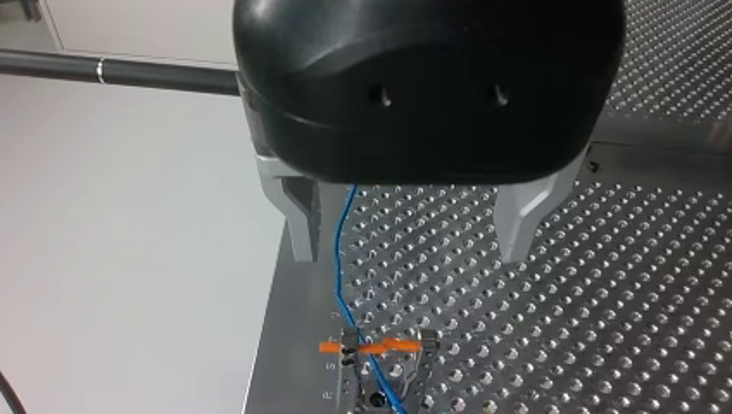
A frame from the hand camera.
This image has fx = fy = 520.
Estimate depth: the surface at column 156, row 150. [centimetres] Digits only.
49.8
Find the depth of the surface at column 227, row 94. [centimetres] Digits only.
61.3
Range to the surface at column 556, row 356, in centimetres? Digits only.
36.5
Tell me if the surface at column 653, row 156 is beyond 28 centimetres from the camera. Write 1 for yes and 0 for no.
1
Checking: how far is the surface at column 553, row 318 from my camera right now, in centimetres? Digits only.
38.7
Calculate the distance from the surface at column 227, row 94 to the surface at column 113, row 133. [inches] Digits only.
5.7
